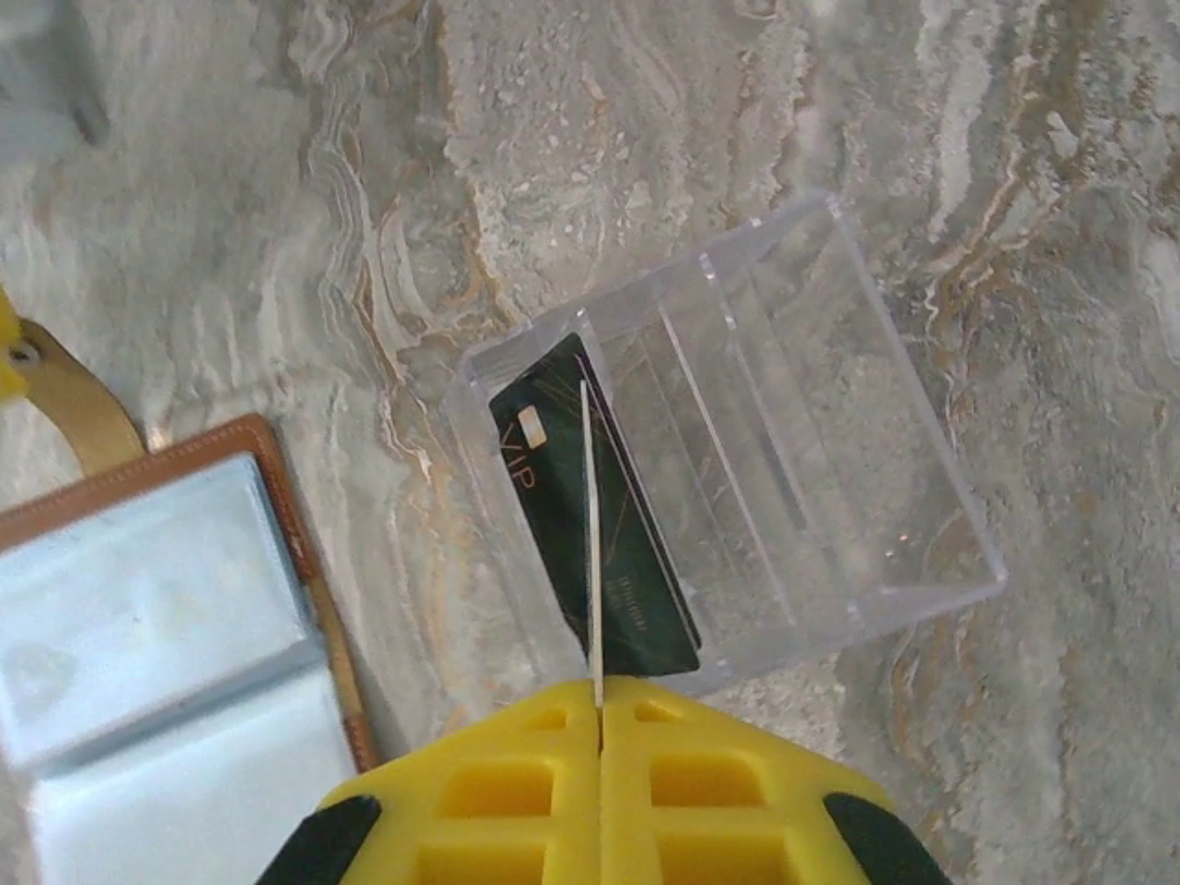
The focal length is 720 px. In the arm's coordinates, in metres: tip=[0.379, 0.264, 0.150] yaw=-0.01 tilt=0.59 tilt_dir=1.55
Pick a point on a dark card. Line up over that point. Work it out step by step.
Dark card: pixel (644, 590)
Where the gripper would land: (595, 633)
Gap right in the picture ≈ 0.012 m
Gap up in the picture ≈ 0.011 m
Picture right, in the arm's axes = (cos(yaw), sin(yaw)) = (cos(-0.01), sin(-0.01)) = (1.000, -0.010)
Picture up, in the arm's axes = (-sin(yaw), cos(yaw)) = (0.010, 1.000)
Move = gap right * picture right + gap up * picture up = 0.012 * (1.000, -0.010) + 0.011 * (0.010, 1.000) = (0.012, 0.011) m
Target = tip + move = (0.379, 0.264) + (0.012, 0.011) = (0.391, 0.275) m
Distance to move = sqrt(0.012^2 + 0.011^2) = 0.016 m
Lined up before moving (within 0.02 m)? 0.016 < 0.02, so yes
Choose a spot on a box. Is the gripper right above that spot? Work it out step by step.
Box: pixel (812, 480)
Where the gripper would land: (595, 633)
Gap right in the picture ≈ 0.070 m
Gap up in the picture ≈ 0.043 m
Picture right, in the arm's axes = (cos(yaw), sin(yaw)) = (cos(-0.01), sin(-0.01)) = (1.000, -0.010)
Picture up, in the arm's axes = (-sin(yaw), cos(yaw)) = (0.010, 1.000)
Move = gap right * picture right + gap up * picture up = 0.070 * (1.000, -0.010) + 0.043 * (0.010, 1.000) = (0.070, 0.042) m
Target = tip + move = (0.379, 0.264) + (0.070, 0.042) = (0.449, 0.306) m
Distance to move = sqrt(0.070^2 + 0.042^2) = 0.082 m
Lined up (within 0.02 m)? 0.082 >= 0.02, so no
